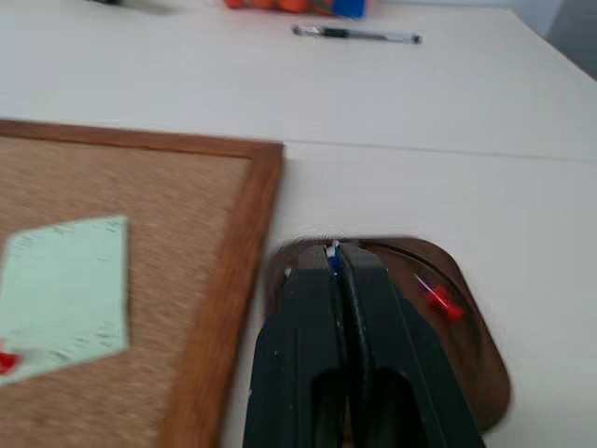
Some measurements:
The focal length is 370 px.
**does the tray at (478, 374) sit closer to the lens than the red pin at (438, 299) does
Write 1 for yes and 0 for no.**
1

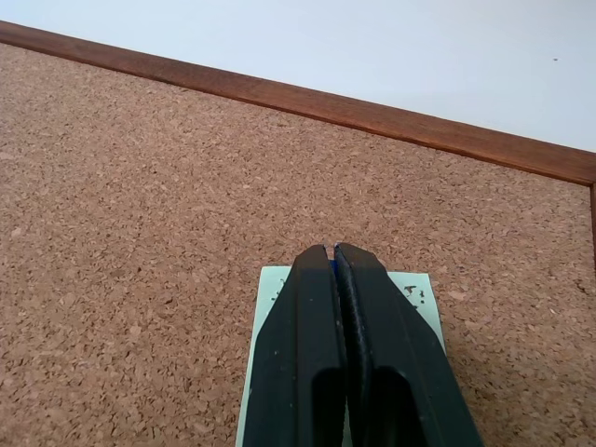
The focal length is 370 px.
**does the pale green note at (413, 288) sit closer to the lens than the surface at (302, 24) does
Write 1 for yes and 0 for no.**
1

